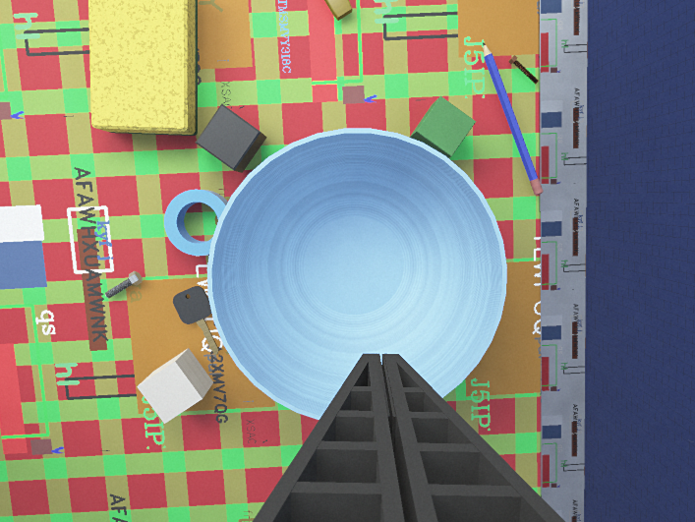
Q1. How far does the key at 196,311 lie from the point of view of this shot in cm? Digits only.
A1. 42.0

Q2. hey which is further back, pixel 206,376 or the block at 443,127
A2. pixel 206,376

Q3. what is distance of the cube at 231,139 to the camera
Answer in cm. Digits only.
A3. 37.3

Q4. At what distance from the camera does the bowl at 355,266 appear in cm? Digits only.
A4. 41.7

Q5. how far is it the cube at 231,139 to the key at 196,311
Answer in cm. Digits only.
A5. 14.3

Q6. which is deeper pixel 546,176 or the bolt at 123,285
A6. pixel 546,176

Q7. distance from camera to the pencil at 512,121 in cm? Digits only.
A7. 40.2

